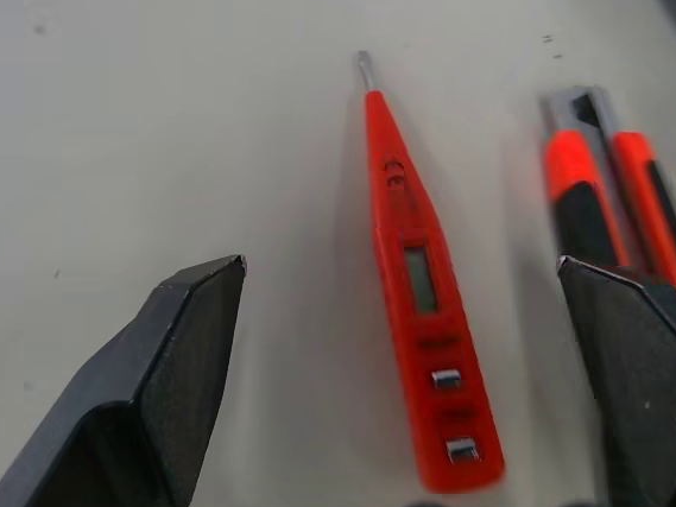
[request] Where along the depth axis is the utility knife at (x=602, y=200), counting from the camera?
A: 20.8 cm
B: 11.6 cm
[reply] B
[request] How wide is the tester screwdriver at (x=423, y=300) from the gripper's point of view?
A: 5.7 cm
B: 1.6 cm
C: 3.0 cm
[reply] B
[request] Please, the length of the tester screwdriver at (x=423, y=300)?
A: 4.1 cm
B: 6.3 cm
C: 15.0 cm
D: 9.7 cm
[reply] D
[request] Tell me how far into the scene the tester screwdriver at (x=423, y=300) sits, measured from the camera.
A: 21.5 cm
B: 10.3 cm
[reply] B
